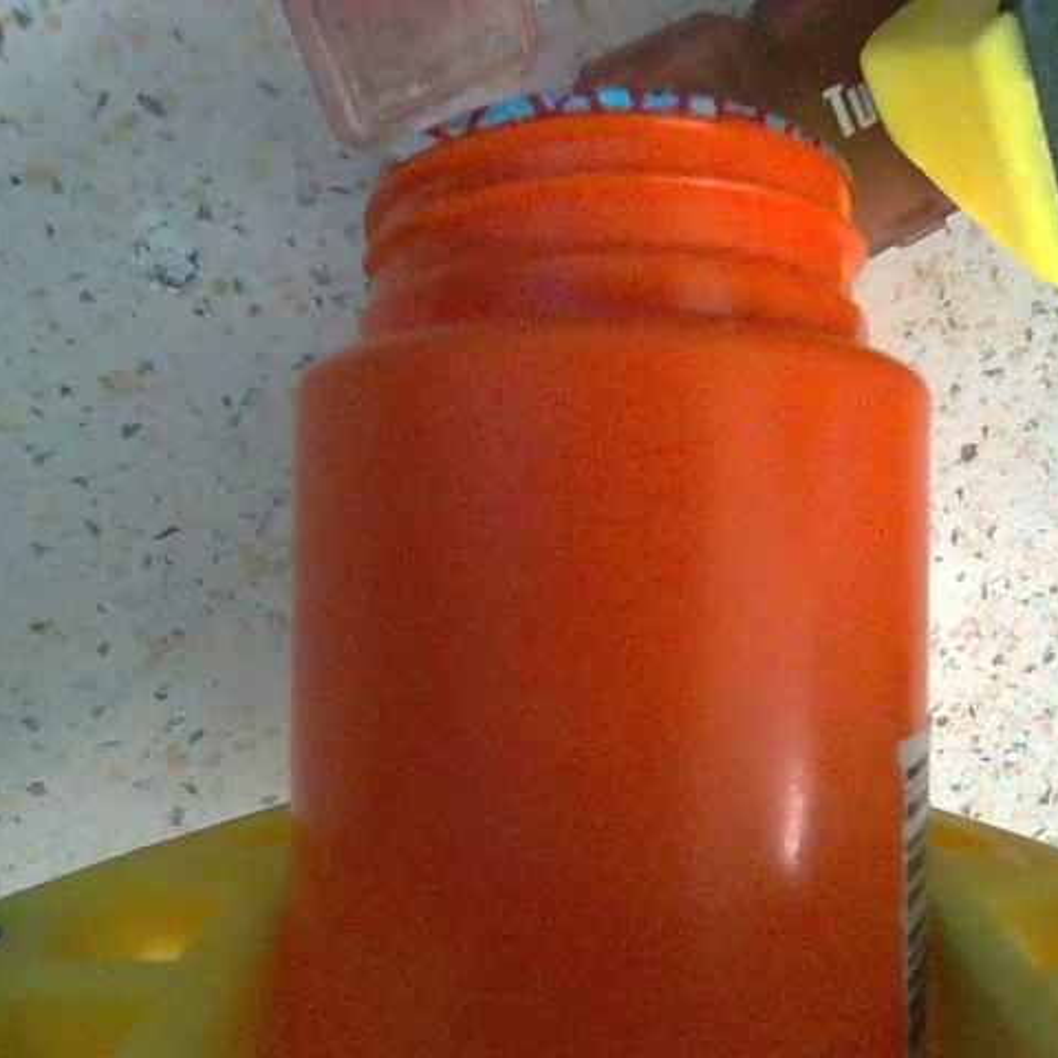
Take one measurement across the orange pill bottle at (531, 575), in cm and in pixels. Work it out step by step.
Real size ≈ 4.5 cm
Edges: (296, 575), (926, 575)
Size in the image = 926 - 296 = 630 px
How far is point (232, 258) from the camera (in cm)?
12.0
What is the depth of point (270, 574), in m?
0.13
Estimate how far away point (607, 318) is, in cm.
5.3
